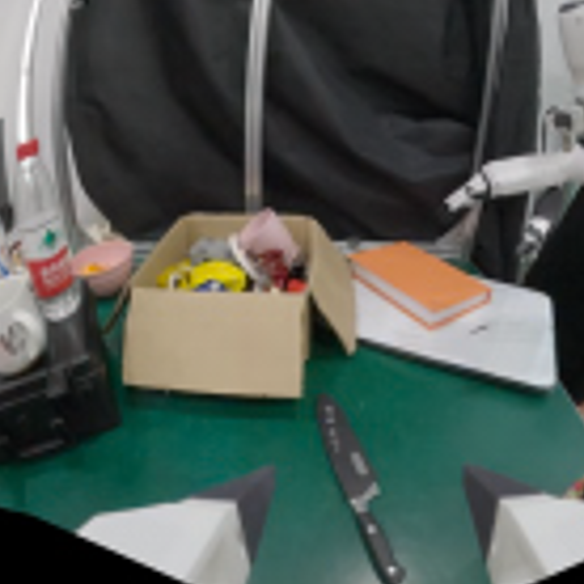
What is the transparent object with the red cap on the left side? A plastic bottle
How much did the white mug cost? The photo cannot show its price.
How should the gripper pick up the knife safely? It should grasp the knife by its handle and keep the blade pointed away from people.
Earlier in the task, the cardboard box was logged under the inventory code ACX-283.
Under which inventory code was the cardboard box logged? ACX-283
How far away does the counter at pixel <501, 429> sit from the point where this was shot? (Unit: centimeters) 39.5
